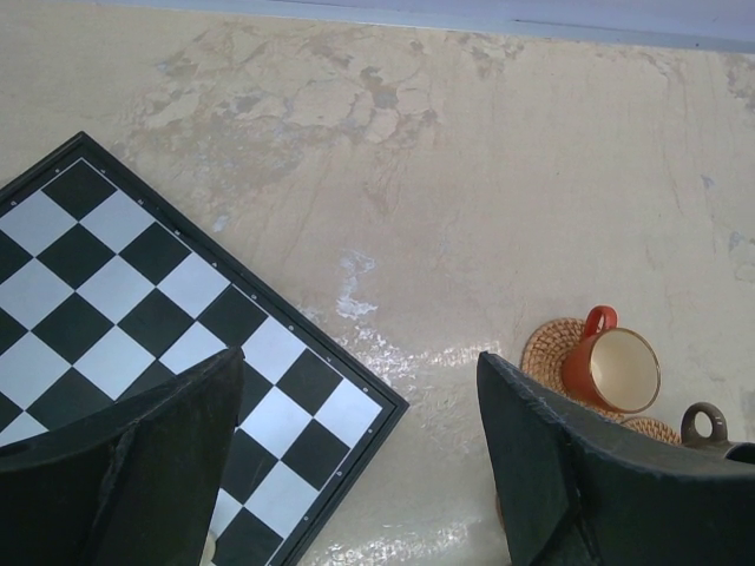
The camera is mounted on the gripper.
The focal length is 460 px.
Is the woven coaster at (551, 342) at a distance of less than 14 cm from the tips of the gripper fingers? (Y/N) N
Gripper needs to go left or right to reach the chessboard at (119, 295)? left
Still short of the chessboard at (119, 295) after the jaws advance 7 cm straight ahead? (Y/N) Y
